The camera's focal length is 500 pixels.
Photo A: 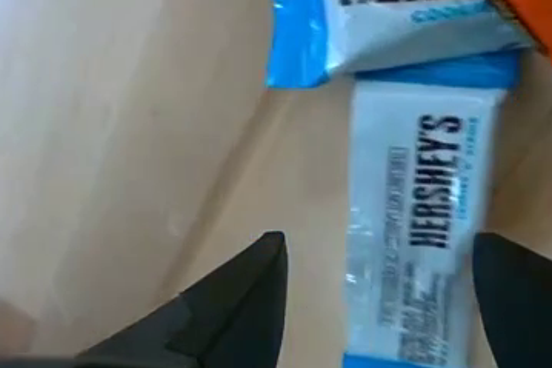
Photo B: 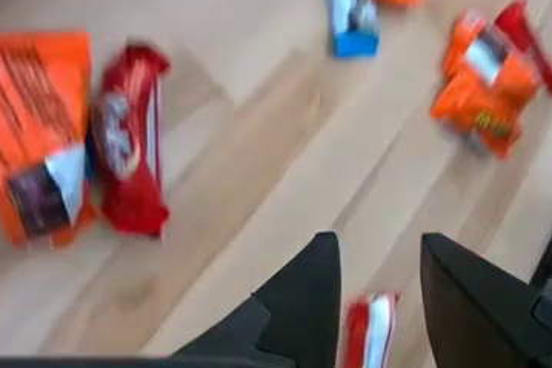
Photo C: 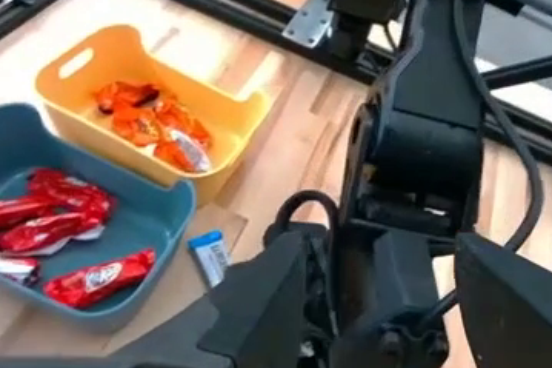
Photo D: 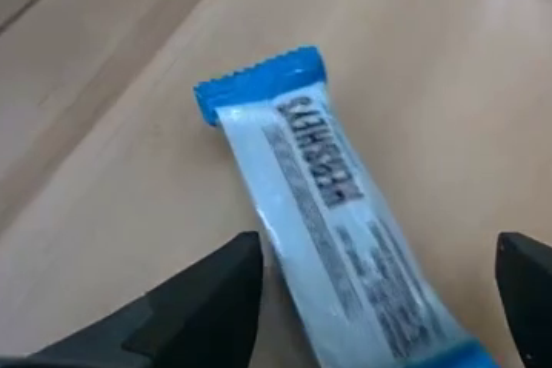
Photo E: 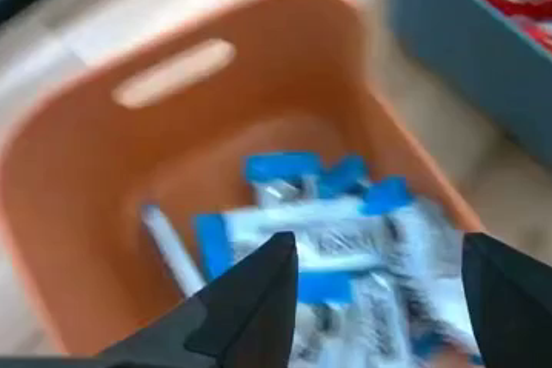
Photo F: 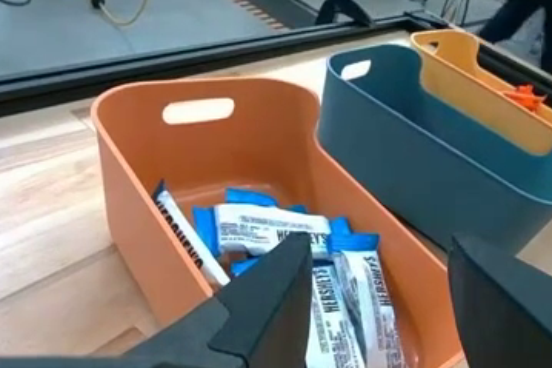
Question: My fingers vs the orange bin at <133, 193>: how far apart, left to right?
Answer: 97 mm left

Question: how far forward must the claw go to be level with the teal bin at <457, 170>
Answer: 209 mm

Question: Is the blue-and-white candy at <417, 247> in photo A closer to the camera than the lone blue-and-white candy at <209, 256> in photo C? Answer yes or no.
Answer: yes

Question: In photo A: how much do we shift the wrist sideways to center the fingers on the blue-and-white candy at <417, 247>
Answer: 8 mm right

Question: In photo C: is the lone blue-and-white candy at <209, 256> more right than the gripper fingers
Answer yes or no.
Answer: no

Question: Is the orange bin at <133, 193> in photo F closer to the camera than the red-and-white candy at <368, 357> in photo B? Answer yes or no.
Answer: yes

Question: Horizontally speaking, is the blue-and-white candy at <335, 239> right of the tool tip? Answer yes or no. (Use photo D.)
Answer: no

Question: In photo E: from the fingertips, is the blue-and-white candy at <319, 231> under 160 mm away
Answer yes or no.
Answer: yes

